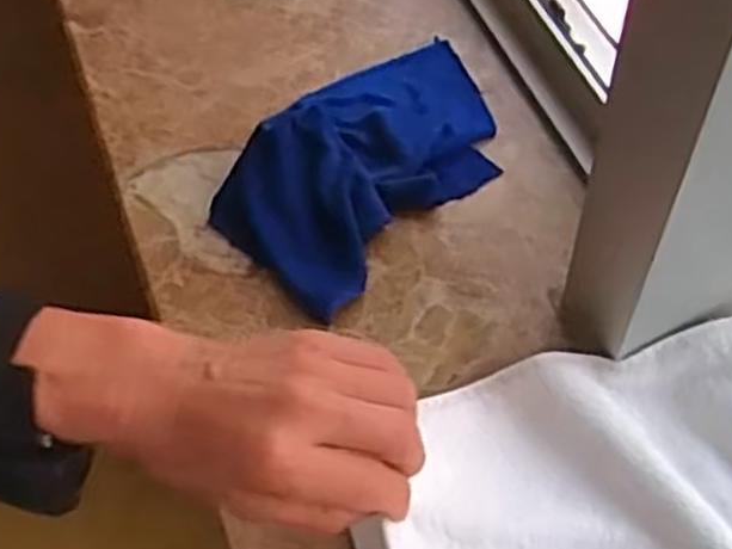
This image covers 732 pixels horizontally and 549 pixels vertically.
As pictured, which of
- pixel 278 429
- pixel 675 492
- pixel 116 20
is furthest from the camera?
pixel 116 20

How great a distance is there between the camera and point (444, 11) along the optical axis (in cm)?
66.0

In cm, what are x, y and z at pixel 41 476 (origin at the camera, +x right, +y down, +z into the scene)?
(-14.3, 9.0, 43.1)

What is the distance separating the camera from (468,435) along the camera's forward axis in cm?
46.5

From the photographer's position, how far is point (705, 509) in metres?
0.438

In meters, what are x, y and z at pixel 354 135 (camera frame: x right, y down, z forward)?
(-0.007, -0.094, 0.601)

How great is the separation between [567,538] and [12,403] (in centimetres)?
26.2

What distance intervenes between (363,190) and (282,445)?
0.703ft

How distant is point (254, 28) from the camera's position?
0.660 metres

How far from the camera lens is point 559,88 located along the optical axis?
58.4 cm

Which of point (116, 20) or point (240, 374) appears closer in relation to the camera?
point (240, 374)

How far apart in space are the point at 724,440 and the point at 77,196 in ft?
2.314

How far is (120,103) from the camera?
0.623 meters

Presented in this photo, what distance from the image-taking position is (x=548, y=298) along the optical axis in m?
0.537

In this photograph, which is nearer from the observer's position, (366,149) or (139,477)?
(366,149)

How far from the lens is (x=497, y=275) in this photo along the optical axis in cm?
54.8

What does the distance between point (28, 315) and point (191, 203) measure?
182mm

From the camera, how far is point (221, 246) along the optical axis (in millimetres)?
562

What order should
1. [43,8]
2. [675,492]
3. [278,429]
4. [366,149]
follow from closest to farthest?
[278,429], [675,492], [366,149], [43,8]

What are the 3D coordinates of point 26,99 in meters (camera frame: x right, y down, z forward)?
(-0.322, -0.170, 0.906)

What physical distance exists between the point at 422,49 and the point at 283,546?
35.8 cm

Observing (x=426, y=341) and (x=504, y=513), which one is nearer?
(x=504, y=513)

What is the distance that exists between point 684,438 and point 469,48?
32.2 cm
